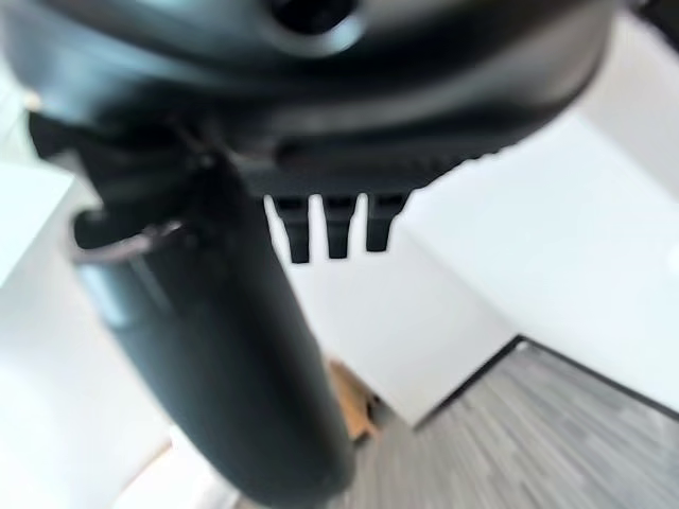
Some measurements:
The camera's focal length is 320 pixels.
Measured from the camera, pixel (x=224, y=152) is 64 millimetres away.
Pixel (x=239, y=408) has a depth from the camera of 71 millimetres.
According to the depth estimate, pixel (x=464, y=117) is 63 millimetres from the camera.
